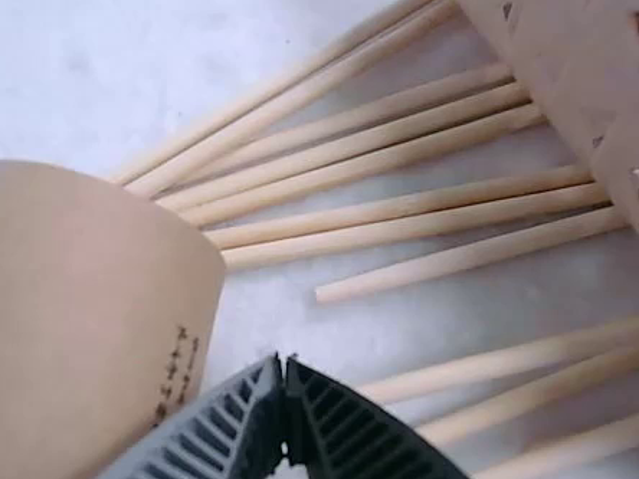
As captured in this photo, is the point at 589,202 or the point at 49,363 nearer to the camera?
the point at 49,363

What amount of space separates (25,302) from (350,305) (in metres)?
0.079

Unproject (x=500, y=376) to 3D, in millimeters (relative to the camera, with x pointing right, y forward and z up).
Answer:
(43, 153, -32)

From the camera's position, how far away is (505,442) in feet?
0.496

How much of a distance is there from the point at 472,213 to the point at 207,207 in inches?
2.82

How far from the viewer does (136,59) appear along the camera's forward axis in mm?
202

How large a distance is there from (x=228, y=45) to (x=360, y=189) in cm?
6.3

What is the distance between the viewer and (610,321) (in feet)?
0.521

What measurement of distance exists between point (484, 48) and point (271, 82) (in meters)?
0.063

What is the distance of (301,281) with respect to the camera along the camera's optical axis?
0.173m

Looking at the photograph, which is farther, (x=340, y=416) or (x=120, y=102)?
(x=120, y=102)

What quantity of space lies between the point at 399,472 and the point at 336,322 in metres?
0.078

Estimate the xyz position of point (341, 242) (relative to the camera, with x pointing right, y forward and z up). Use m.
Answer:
(0.006, 0.171, -0.001)

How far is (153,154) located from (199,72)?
0.031 metres

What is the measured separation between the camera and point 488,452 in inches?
6.01

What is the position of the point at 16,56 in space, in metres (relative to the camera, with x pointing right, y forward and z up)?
(-0.095, 0.207, 0.057)

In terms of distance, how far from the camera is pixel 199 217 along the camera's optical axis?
17.9cm

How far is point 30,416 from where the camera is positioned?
112mm

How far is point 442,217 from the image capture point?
0.558 feet

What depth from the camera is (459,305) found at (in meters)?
0.165

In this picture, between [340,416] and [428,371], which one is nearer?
[340,416]
